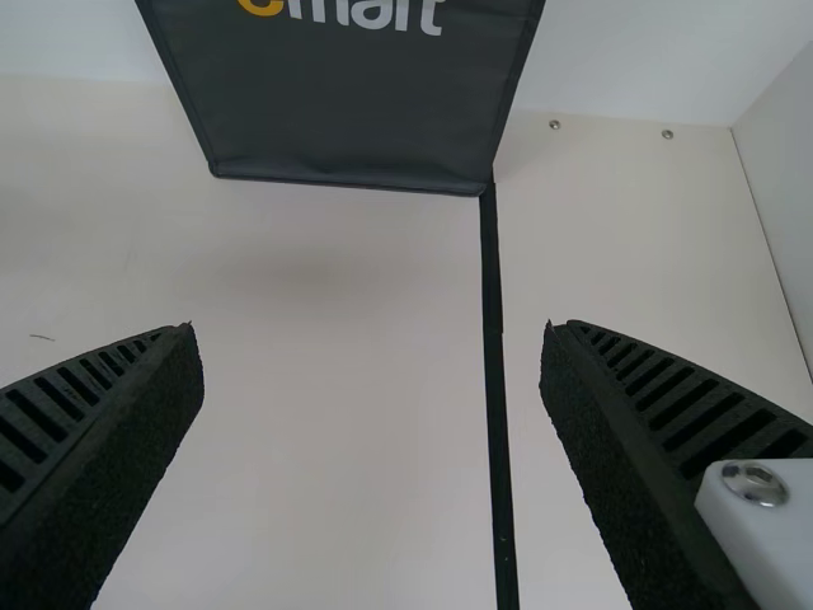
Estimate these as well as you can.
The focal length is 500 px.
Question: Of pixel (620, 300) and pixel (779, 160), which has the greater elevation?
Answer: It's pixel (779, 160).

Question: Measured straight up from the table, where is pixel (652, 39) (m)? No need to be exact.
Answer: It's 0.10 meters up.

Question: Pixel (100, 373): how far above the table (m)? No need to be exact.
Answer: It's 0.35 meters up.

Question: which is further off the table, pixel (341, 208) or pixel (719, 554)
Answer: Pixel (719, 554) is higher.

